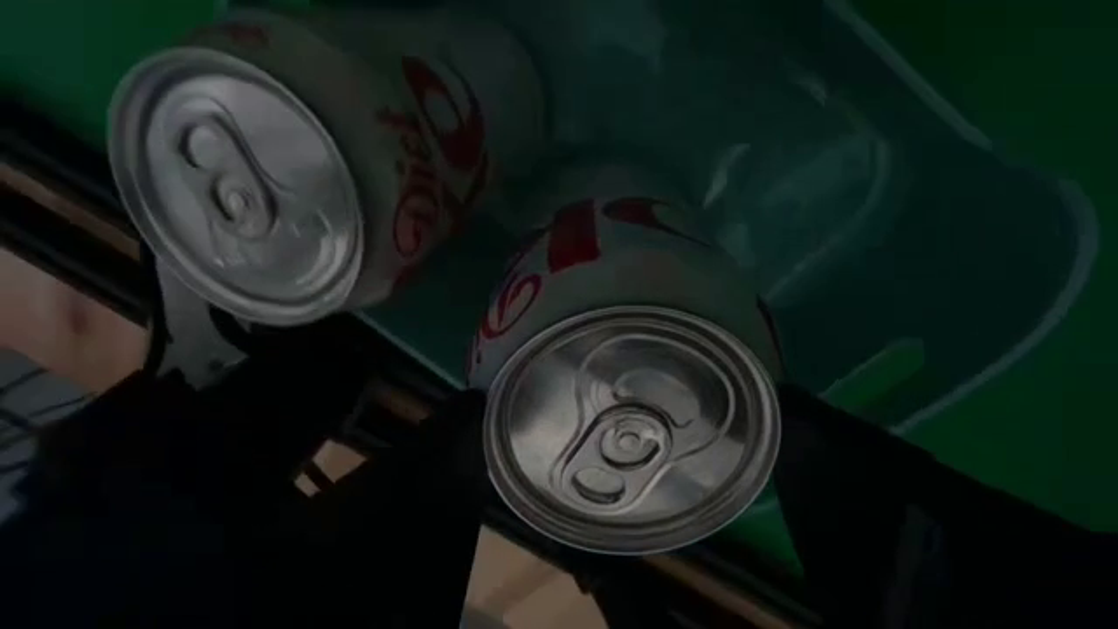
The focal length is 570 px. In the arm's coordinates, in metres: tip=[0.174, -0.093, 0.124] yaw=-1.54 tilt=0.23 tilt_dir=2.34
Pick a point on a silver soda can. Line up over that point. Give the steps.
Silver soda can: pixel (320, 131)
Spot straight below the gripper: (615, 419)
Error right in the image ≈ -0.056 m
Error up in the image ≈ 0.051 m
Image right, in the arm's axes = (cos(yaw), sin(yaw)) = (cos(-1.54), sin(-1.54)) = (0.031, -1.000)
Image up, in the arm's axes = (-sin(yaw), cos(yaw)) = (1.000, 0.031)
Move = error right × image right + error up × image up = -0.056 × (0.031, -1.000) + 0.051 × (1.000, 0.031) = (0.049, 0.058) m
New position = tip + move = (0.174, -0.093) + (0.049, 0.058) = (0.223, -0.035) m
Length of the move = √(0.049² + 0.058²) = 0.076 m
Lined up before the move (within 0.02 m)? 0.076 ≥ 0.02, so no
